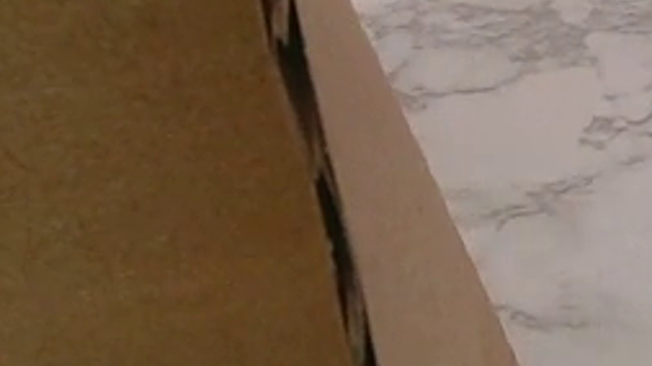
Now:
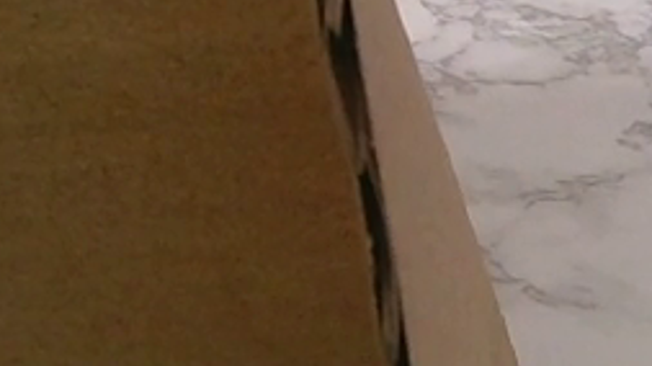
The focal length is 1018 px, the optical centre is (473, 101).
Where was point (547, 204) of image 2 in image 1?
[520, 220]
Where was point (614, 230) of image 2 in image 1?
[592, 238]
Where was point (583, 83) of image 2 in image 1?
[534, 82]
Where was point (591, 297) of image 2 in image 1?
[580, 314]
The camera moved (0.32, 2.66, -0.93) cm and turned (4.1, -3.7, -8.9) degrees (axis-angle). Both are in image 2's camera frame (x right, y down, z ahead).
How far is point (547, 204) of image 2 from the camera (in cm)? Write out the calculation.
Match in image 1: (520, 220)
Lens distortion: small
With the camera's turn undone = (520, 220) rotated by (-4.1, 3.7, 8.9) degrees = (562, 306)
Shift in y = 306 − 204 = 102 px
Pixels from centre = 306 − 101 = 205 px
Depth = (focal length × move down − pixels from centre × move ahead) / shift = (1018 × 2.66 − 205 × (-0.93)) / 102 = (2707.88 − (-190.65)) / 102 = 2898.53 / 102 = 28.4 cm
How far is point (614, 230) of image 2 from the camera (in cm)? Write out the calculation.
Match in image 1: (592, 238)
Lens distortion: small
With the camera's turn undone = (592, 238) rotated by (-4.1, 3.7, 8.9) degrees = (632, 337)
Shift in y = 337 − 230 = 107 px
Pixels from centre = 337 − 101 = 236 px
Depth = (focal length × move down − pixels from centre × move ahead) / shift = (1018 × 2.66 − 236 × (-0.93)) / 107 = (2707.88 − (-219.48)) / 107 = 2927.36 / 107 = 27.4 cm
